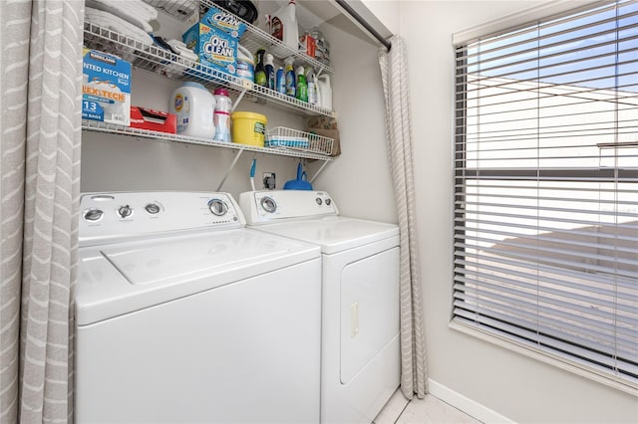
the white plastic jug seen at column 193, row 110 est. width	15.3 centimeters
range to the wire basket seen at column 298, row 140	147.9 centimeters
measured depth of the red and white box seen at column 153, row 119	108.1 centimeters
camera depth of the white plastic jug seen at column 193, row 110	115.2 centimeters
